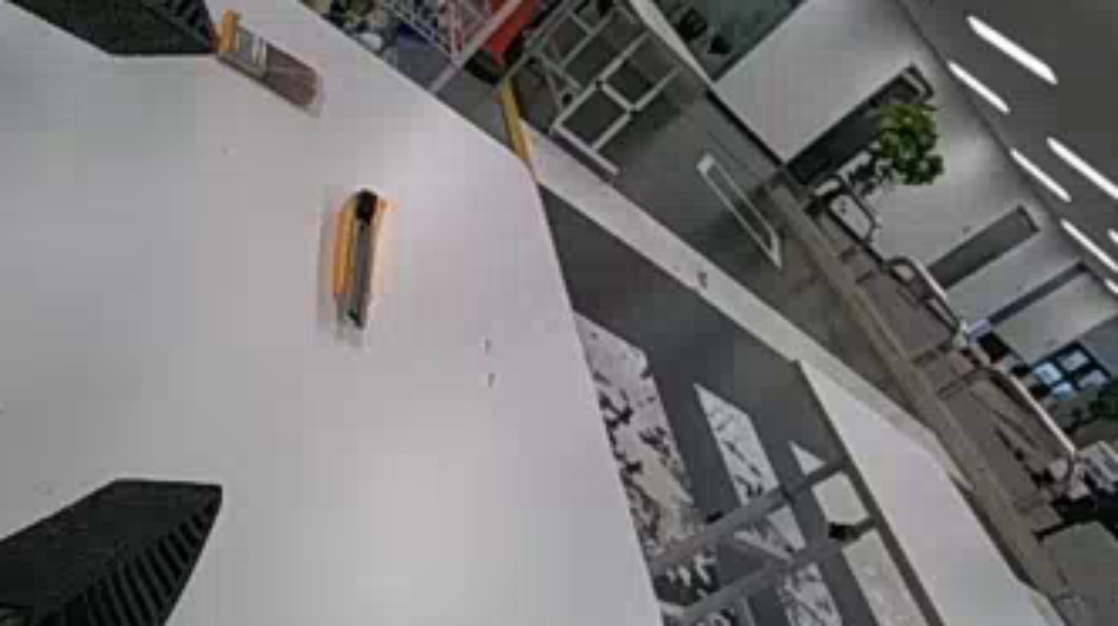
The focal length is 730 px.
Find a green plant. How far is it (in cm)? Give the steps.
Location: (900, 163)
Edges: (886, 104), (899, 184)
Span in the image = √((899 − 886)² + (184 − 104)²) = 81 px
Real span ≈ 76.2 cm
Depth = focal length × real span / span in the image = 730 × 76.2 / 81 = 686.7 cm
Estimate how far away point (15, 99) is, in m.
0.419
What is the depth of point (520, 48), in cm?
376.4
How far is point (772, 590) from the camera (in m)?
2.291
